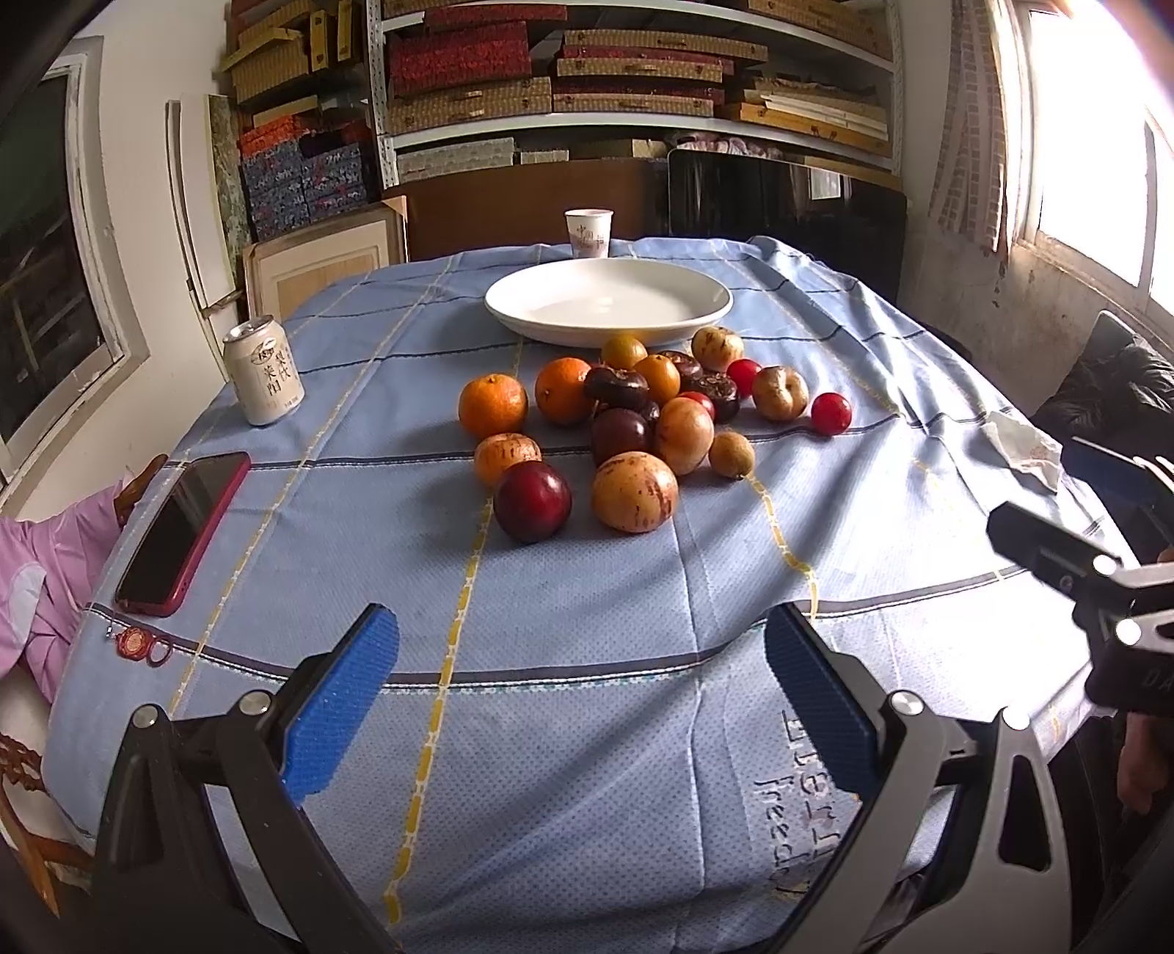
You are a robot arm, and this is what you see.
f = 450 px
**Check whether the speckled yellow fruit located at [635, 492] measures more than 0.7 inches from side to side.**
Yes.

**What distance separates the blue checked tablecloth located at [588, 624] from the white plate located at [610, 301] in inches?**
16.0

